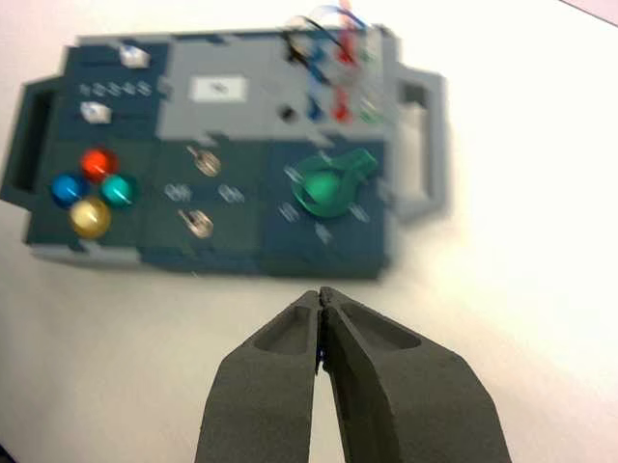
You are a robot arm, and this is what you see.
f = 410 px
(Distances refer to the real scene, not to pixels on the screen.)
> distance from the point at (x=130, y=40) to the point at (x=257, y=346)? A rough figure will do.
Close to 40 cm.
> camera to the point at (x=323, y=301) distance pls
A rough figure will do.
Its depth is about 13 cm.
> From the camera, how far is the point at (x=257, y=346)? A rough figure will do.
It's roughly 9 cm from the lens.
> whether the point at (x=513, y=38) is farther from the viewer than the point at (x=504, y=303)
Yes.
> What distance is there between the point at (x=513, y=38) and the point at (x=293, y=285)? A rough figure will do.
They're about 35 cm apart.
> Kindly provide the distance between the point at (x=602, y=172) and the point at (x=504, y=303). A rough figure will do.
I get 16 cm.
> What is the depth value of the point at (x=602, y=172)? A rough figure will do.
About 40 cm.
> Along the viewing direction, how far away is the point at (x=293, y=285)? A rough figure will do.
Somewhere near 40 cm.
